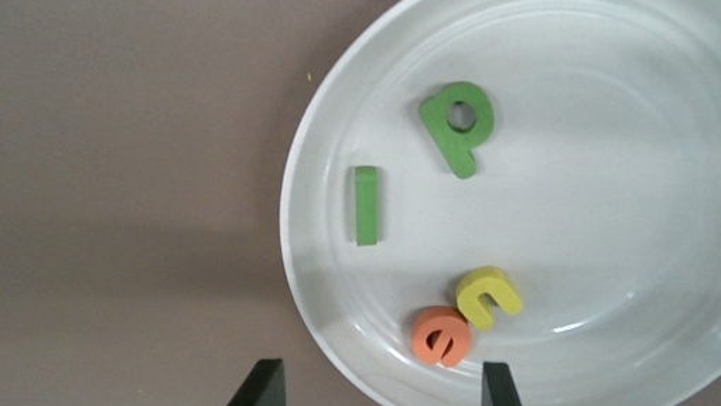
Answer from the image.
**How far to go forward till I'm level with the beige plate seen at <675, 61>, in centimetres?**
4 centimetres in the pointing direction.

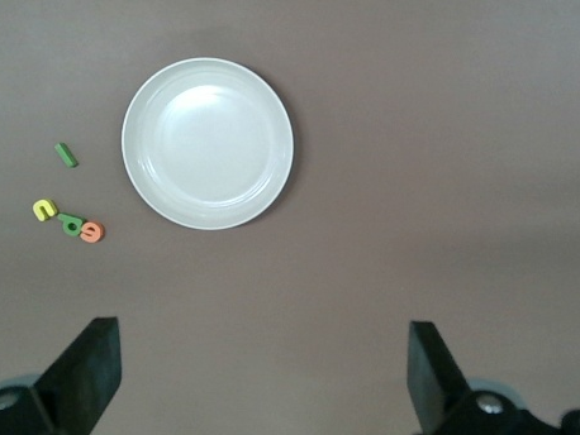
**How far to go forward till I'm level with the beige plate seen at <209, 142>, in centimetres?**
42 centimetres in the pointing direction.

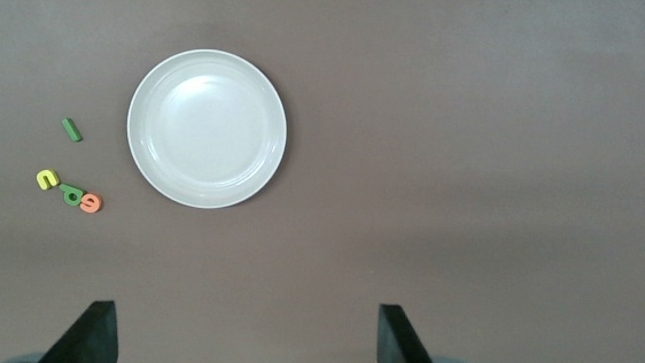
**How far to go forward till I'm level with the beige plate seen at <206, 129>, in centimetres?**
42 centimetres in the pointing direction.

